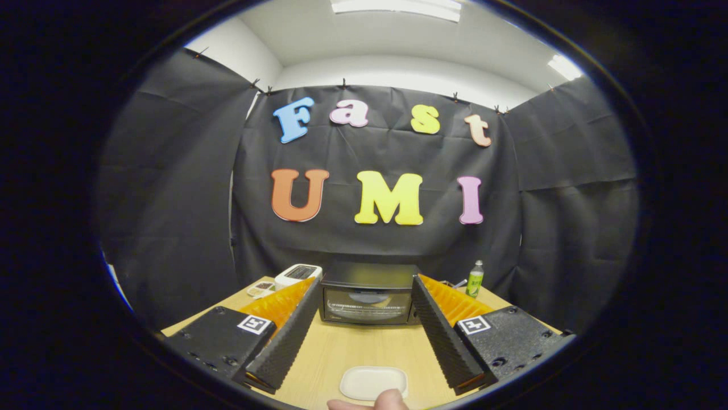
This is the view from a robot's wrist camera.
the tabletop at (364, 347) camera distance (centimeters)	37
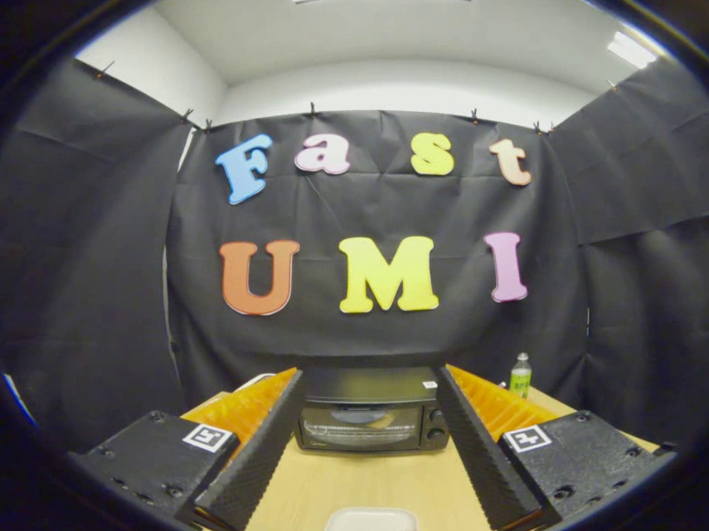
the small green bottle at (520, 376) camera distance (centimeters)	57
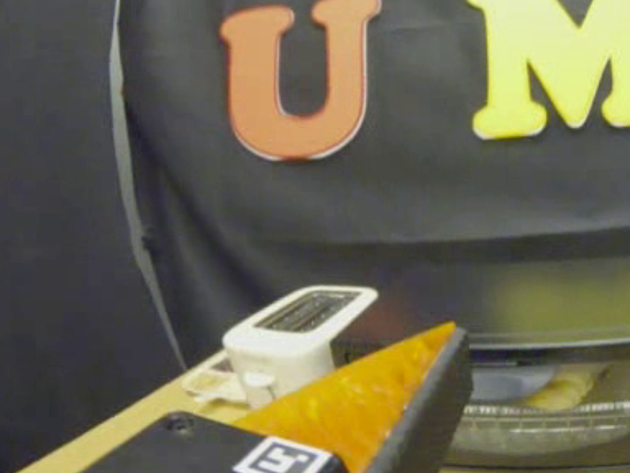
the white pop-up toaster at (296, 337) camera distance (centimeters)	55
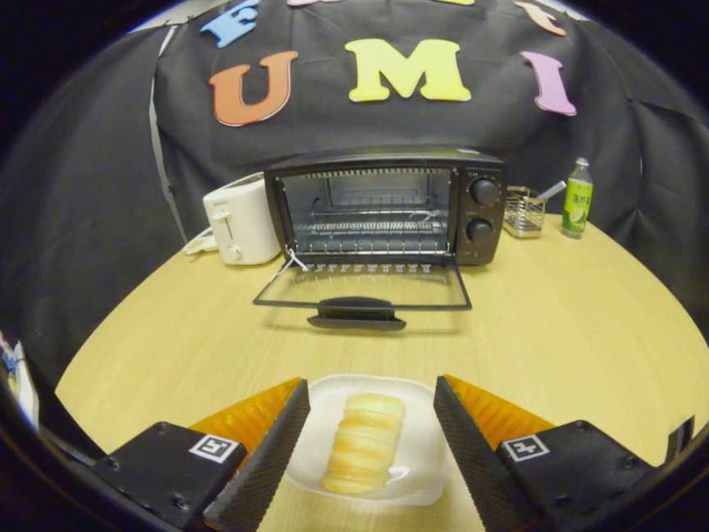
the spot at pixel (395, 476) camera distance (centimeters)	15
